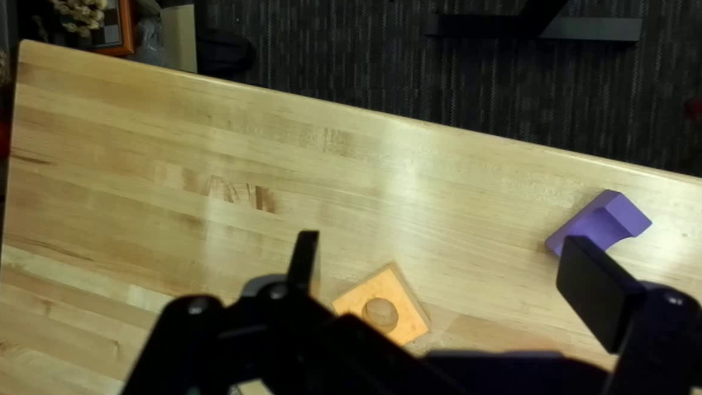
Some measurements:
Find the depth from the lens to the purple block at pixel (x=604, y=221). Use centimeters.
38.7 centimeters
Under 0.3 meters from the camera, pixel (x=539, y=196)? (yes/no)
No
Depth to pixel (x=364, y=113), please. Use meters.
0.463 meters
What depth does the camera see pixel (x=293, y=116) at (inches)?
19.0 inches
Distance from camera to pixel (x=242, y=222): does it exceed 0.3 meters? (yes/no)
Yes
